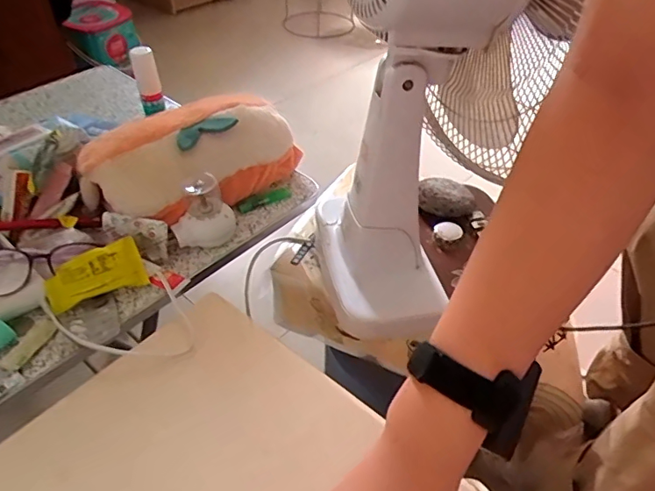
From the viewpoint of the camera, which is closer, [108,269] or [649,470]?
[649,470]

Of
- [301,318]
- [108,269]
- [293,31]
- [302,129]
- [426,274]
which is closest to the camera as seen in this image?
[108,269]

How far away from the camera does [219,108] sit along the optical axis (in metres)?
0.633

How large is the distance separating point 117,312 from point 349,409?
0.270m

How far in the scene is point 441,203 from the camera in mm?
704

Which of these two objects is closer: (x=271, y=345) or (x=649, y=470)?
(x=649, y=470)

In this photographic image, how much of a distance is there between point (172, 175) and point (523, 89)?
0.420 metres

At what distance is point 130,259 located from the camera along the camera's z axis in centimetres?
54.4

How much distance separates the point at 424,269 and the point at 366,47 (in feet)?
6.211

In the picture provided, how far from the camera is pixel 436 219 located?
697 mm

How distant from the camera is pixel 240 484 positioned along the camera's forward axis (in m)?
0.439

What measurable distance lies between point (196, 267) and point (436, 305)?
0.967 feet

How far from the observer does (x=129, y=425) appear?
0.475m

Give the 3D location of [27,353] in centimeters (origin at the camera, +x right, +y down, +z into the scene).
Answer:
(-29.5, 10.7, 49.1)

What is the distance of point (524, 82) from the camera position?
0.558 m

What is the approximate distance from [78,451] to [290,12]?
239.0 cm

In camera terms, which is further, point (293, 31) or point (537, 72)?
point (293, 31)

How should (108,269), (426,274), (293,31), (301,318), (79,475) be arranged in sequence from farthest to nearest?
1. (293,31)
2. (301,318)
3. (426,274)
4. (108,269)
5. (79,475)

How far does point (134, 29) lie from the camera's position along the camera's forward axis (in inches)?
75.18

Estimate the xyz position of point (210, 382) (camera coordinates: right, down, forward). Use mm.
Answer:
(-120, 141, 514)

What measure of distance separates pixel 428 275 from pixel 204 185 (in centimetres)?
28.9

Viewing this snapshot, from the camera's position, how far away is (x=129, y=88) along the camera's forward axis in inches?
35.88

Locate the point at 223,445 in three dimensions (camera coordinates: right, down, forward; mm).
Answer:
(-99, 190, 473)
